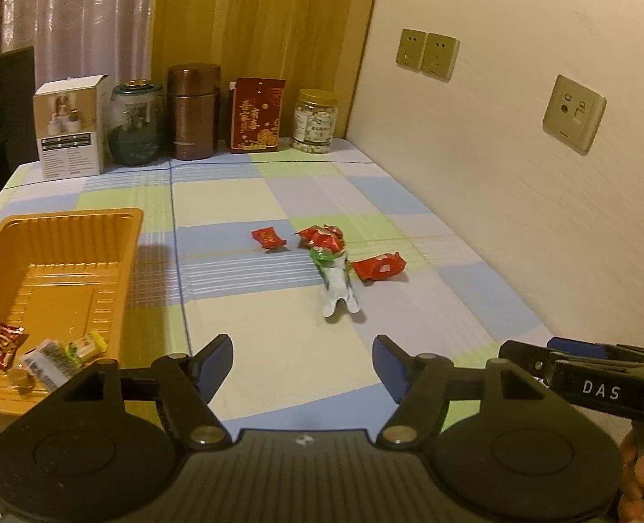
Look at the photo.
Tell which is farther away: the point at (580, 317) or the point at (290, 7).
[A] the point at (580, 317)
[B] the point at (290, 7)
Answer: B
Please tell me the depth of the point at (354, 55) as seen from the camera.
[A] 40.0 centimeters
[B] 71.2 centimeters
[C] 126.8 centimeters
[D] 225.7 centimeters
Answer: B
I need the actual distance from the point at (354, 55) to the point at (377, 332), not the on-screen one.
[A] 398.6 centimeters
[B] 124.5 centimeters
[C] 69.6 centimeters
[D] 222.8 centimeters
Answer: C
